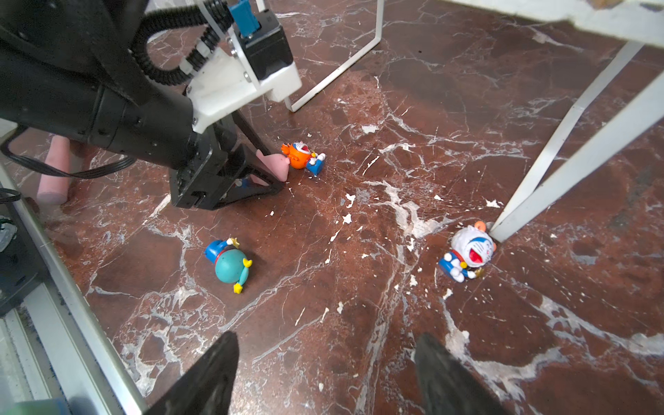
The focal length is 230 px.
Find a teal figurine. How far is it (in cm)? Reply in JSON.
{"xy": [229, 260], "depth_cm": 21.3}
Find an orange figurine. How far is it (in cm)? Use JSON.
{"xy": [298, 151], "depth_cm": 26.0}
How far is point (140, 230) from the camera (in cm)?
27.3
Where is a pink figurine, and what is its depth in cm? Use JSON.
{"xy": [277, 162], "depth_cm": 26.3}
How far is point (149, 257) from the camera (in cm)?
25.4
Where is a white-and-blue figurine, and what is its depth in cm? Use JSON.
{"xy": [473, 247], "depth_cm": 18.5}
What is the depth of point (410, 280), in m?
0.207
